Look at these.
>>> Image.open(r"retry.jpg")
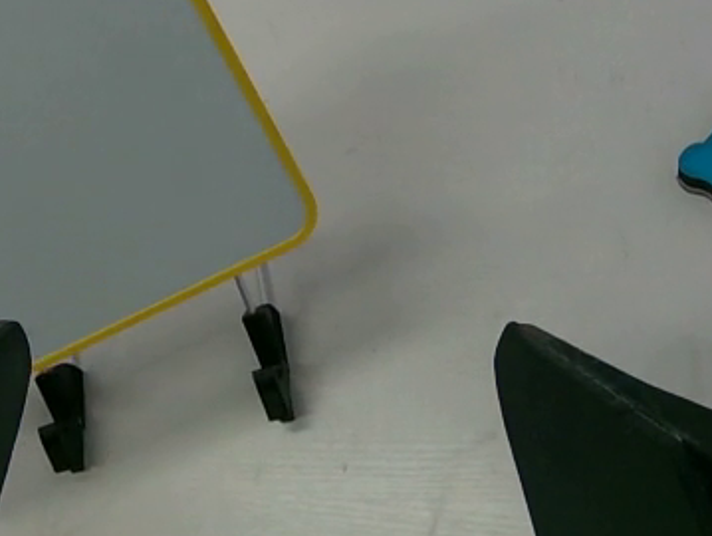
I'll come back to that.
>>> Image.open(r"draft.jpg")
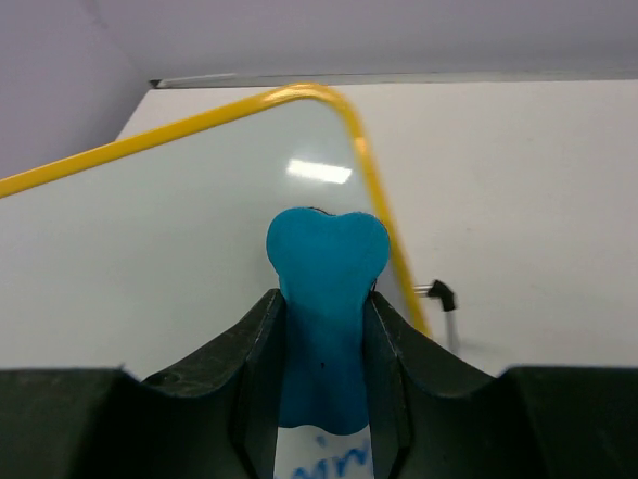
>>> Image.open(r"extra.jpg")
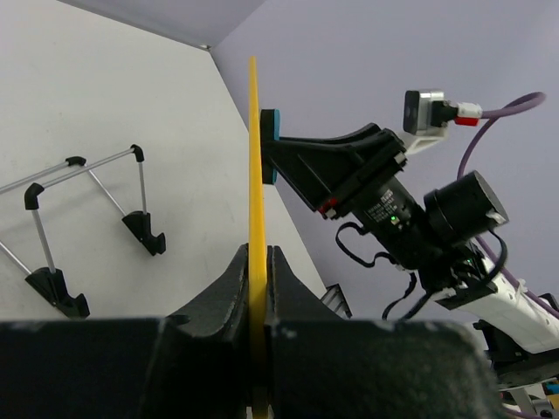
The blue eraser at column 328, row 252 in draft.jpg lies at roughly 133 mm from the camera.
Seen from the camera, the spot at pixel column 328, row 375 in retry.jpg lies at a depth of 468 mm.
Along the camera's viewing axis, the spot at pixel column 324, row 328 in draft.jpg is 135 mm out.
